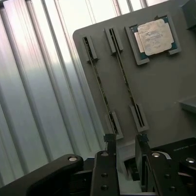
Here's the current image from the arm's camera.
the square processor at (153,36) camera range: 25.9 centimetres
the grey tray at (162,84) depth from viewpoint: 27.3 centimetres
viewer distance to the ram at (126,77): 26.0 centimetres
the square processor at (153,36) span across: 4.4 centimetres
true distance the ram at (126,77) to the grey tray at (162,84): 5.6 centimetres
